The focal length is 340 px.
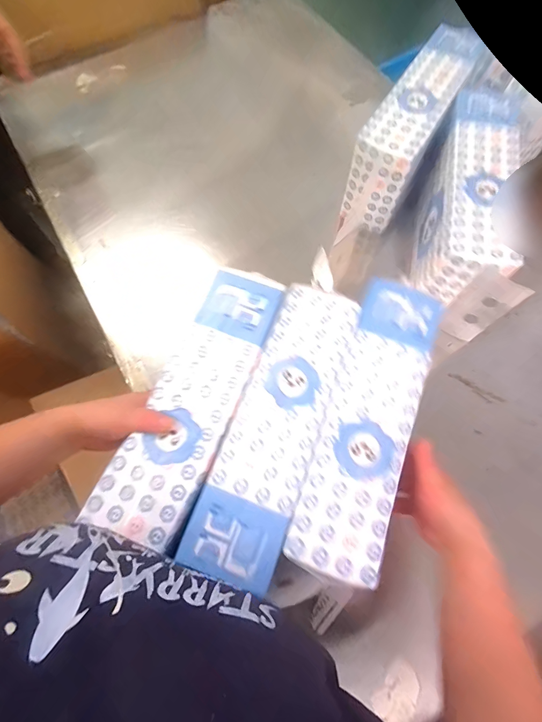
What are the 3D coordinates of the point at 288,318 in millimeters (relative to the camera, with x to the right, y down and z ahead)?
(20, -50, 394)

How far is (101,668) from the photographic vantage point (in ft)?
0.59

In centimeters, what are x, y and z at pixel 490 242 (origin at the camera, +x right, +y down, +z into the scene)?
(27.3, -14.8, 42.2)

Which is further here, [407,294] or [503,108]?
[503,108]

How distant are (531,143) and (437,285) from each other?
1.040ft

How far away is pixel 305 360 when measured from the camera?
0.38m

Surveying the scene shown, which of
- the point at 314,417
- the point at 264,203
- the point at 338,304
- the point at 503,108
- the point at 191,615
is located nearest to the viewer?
the point at 191,615

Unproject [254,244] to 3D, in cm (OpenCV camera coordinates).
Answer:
(-5.8, -41.3, 120.7)

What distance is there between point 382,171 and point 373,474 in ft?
1.46

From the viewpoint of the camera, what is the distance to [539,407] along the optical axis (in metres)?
0.51

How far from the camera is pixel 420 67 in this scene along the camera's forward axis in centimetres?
53.4

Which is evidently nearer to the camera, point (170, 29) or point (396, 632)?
point (396, 632)

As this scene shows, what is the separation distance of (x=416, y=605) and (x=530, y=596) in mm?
145

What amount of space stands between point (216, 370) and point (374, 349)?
0.581 ft

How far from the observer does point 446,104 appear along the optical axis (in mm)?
512

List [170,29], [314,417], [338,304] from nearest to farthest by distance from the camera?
[314,417]
[338,304]
[170,29]

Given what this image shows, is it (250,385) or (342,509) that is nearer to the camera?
(342,509)

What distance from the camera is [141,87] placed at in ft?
3.00

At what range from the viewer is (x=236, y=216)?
1.16 m

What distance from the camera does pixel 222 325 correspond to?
1.290 feet

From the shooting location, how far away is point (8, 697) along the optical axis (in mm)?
157

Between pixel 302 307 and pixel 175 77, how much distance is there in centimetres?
92.9

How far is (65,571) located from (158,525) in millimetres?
109
